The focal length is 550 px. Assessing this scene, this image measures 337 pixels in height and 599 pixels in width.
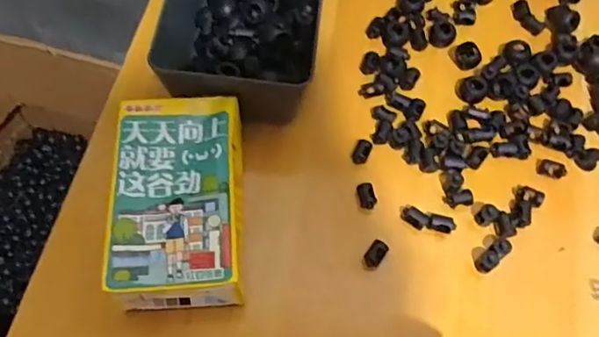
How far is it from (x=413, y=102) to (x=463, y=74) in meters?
0.049

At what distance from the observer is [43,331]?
27.7 centimetres

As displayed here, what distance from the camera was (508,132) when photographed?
0.338 metres

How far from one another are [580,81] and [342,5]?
0.167 meters

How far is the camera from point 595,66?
0.359m

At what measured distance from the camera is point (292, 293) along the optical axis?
0.966 ft

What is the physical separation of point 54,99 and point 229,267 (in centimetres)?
65.1

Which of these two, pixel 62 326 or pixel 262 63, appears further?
pixel 262 63

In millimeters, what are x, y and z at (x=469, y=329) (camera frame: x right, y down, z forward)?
(90, 85, 291)

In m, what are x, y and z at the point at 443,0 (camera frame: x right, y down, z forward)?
(0.103, -0.120, 0.392)

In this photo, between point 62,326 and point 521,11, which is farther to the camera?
point 521,11

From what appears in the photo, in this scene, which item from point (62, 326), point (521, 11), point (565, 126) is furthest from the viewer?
point (521, 11)

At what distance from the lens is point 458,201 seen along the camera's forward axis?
317 mm

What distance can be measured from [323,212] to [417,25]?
0.152m

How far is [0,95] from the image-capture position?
29.11 inches

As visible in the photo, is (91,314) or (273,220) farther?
(273,220)

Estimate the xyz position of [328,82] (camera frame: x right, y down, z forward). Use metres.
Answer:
(0.018, -0.055, 0.356)

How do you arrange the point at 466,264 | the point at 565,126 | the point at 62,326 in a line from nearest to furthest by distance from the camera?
the point at 62,326 < the point at 466,264 < the point at 565,126

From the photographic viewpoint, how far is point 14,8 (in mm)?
904

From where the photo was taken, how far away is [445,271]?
1.006 ft

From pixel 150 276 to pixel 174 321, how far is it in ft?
0.149

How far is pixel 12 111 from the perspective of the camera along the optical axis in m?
0.781

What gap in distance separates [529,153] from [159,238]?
8.76 inches
